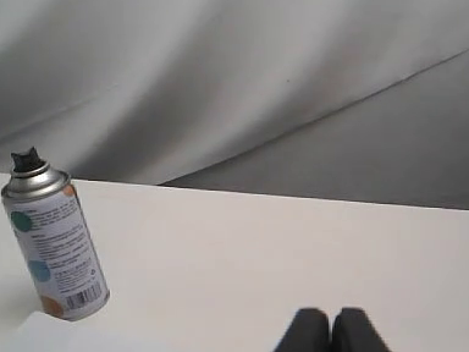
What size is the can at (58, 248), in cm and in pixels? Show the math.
True size ≈ 16.2 cm
Opposite edges: (23, 153), (84, 316)
Apparent size = √((84 - 23)² + (316 - 153)²) = 174 px
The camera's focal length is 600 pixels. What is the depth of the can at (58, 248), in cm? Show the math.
Distance = focal length · true size / apparent size = 600 · 16.2 / 174 = 55.9 cm
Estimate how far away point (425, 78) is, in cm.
89.3
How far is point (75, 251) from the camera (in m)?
0.560
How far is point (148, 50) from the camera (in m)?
1.015
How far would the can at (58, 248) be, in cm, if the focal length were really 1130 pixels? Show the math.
Distance = focal length · true size / apparent size = 1130 · 16.2 / 174 = 105.2 cm
